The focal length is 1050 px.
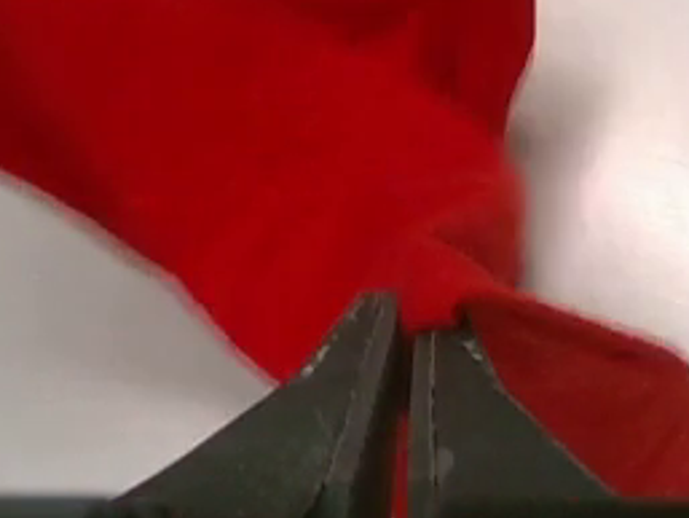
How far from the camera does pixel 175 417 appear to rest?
0.553m

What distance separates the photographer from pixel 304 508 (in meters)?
0.079

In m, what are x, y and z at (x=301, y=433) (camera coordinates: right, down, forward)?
(-0.004, 0.016, 0.097)

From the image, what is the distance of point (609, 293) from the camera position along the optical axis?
481mm

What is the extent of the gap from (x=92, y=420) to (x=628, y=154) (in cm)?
30.9

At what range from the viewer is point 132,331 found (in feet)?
1.883

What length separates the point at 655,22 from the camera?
1.642ft

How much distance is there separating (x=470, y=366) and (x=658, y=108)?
40.8cm

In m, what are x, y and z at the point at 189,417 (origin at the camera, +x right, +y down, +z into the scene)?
(-0.078, 0.080, 0.550)

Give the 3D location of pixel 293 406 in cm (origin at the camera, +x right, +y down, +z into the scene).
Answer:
(-0.5, 1.4, 10.5)

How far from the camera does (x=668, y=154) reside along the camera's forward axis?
1.588ft

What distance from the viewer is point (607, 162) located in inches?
19.47

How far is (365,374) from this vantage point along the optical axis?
115 mm

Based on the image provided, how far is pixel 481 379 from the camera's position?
0.111 m
